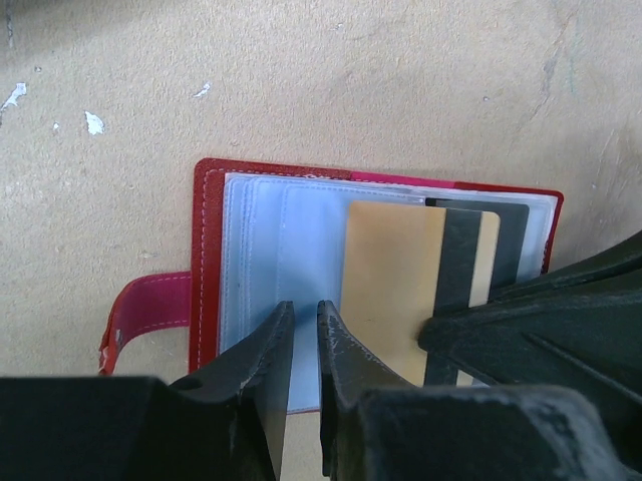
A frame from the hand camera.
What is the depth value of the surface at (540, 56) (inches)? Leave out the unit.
7
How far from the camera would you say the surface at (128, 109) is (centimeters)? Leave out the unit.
13
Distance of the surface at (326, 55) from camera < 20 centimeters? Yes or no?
Yes.
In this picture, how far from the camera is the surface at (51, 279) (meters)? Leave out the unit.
0.13
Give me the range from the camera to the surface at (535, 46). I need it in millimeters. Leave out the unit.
170
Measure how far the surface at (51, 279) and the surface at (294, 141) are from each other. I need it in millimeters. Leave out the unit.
97
